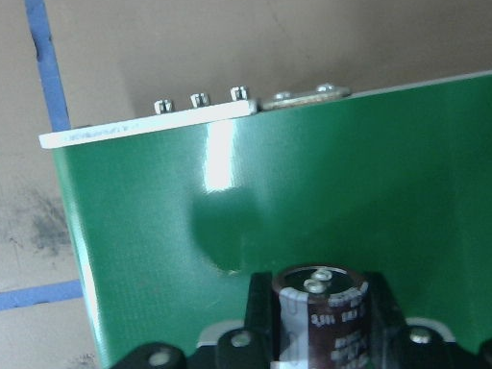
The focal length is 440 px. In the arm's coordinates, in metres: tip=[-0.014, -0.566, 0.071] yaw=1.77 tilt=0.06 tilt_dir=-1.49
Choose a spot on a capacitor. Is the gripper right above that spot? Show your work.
Capacitor: at (319, 310)
Where the gripper would land: (315, 300)
Gap right in the picture: about 0.000 m
Gap up in the picture: about 0.010 m, after correcting for the viewing angle (in raw pixels, the point is below the landing spot)
Picture right, in the arm's axes = (cos(yaw), sin(yaw)) = (cos(1.77), sin(1.77)) = (-0.198, 0.980)
Picture up, in the arm's axes = (-sin(yaw), cos(yaw)) = (-0.980, -0.198)
Move = gap right * picture right + gap up * picture up = 0.000 * (-0.198, 0.980) + 0.010 * (-0.980, -0.198) = (-0.010, -0.002) m
Goal = tip + move = (-0.014, -0.566) + (-0.010, -0.002) = (-0.024, -0.568) m
Distance to move = sqrt((-0.010)^2 + (-0.002)^2) = 0.010 m
Lined up (within 0.02 m)? 0.010 < 0.02, so yes
